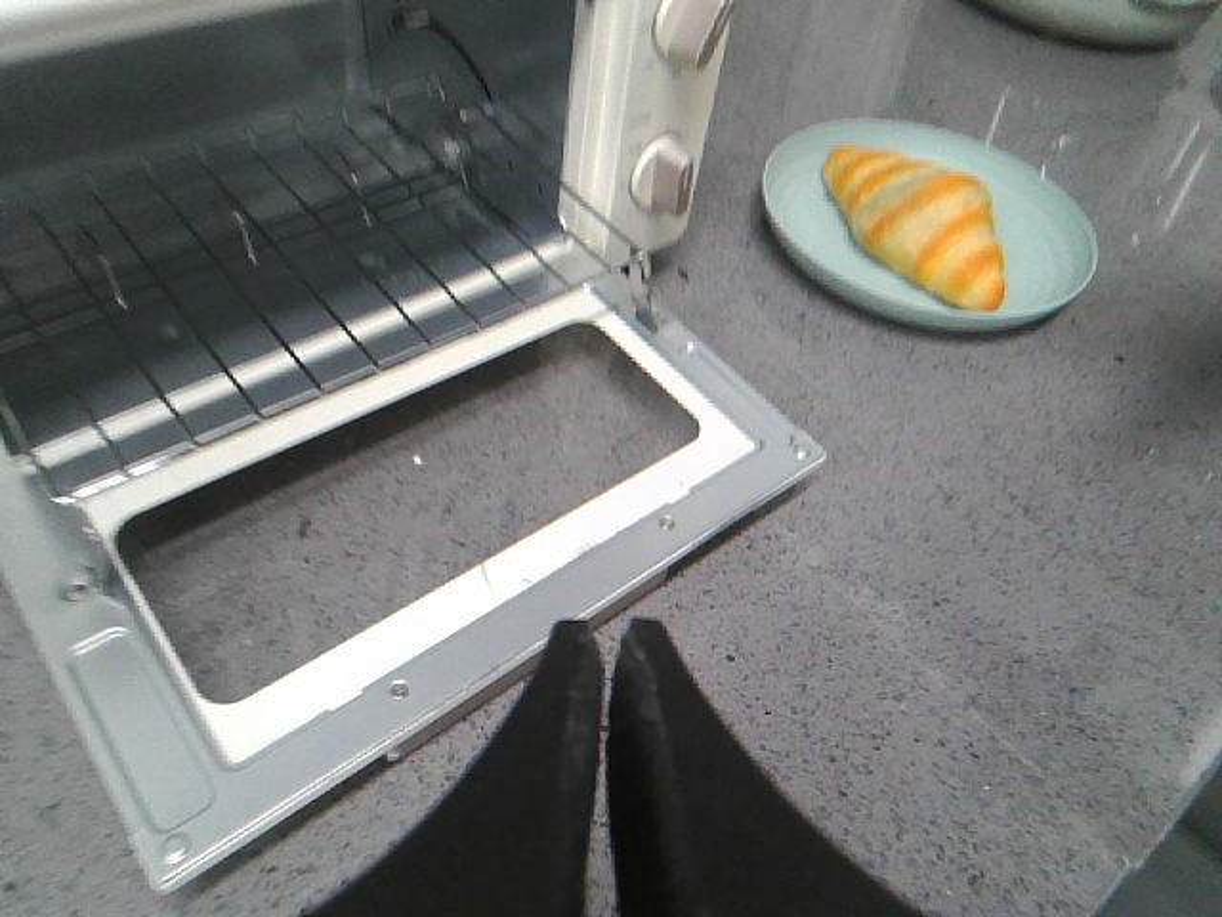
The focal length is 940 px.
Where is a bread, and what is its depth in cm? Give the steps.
Location: (919, 214)
Edges: (893, 268), (950, 170)
Apparent size = √((950 - 893)² + (268 - 170)²) = 113 px
Actual size ≈ 6.8 cm
Distance = focal length · actual size / apparent size = 940 · 6.8 / 113 = 56.6 cm
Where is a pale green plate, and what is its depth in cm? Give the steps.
Location: (1051, 243)
Edges: (764, 172), (1088, 281)
Apparent size = √((1088 - 764)² + (281 - 172)²) = 342 px
Actual size ≈ 19.9 cm
Distance = focal length · actual size / apparent size = 940 · 19.9 / 342 = 54.7 cm
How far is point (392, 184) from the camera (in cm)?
48.6
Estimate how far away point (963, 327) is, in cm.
51.4
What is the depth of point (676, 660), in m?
0.101
